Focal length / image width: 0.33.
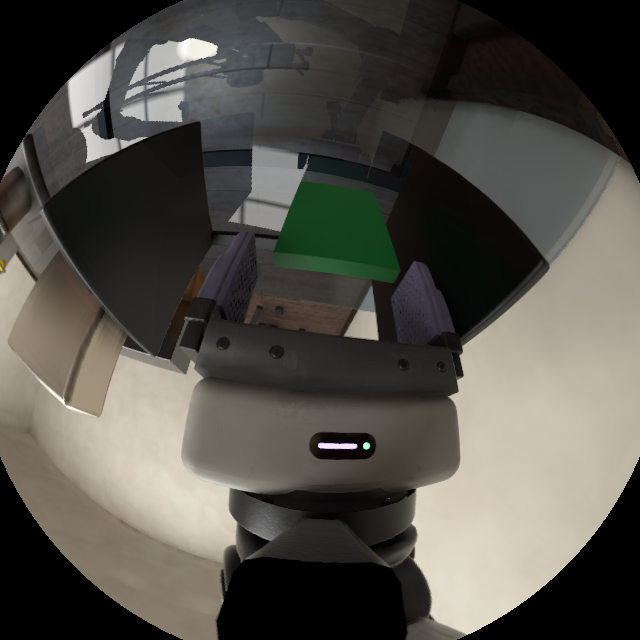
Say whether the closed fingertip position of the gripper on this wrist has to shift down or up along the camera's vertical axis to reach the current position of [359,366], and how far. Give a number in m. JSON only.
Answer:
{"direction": "down", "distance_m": 0.048}

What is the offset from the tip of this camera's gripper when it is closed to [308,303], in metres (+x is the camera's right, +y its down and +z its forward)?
(-0.100, -0.100, 1.550)

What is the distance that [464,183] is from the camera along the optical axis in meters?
0.089

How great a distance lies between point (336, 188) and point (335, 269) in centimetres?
12.1

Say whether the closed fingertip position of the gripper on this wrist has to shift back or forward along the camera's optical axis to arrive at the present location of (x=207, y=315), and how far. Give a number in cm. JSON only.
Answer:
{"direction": "back", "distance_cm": 5.5}

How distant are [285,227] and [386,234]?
0.076m

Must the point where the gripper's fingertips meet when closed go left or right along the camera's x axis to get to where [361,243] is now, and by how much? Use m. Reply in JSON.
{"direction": "right", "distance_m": 0.021}

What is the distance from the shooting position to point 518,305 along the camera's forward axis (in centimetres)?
30.5

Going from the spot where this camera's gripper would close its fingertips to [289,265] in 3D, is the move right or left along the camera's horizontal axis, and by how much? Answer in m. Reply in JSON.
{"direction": "left", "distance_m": 0.027}

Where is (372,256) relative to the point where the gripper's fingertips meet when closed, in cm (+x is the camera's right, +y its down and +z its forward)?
(2.6, -0.8, 0.1)

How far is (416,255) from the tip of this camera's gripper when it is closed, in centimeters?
7.8

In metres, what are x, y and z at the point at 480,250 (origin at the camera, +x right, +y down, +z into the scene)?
(0.084, -0.036, 0.083)

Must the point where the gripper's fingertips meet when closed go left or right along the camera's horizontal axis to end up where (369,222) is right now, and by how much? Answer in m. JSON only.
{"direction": "right", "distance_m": 0.032}

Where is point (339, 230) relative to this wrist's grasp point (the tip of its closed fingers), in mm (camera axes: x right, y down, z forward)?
(6, -31, 13)

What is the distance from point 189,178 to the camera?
149 mm

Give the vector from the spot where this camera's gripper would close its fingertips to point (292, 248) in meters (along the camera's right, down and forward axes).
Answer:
(-0.024, -0.011, -0.004)

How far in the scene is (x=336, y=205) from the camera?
6.44 inches

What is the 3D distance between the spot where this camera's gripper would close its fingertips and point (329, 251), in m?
0.010

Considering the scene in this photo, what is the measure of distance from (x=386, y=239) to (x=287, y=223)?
0.074 m

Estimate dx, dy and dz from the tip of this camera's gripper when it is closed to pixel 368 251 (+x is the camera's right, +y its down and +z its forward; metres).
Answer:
(0.024, -0.012, 0.004)
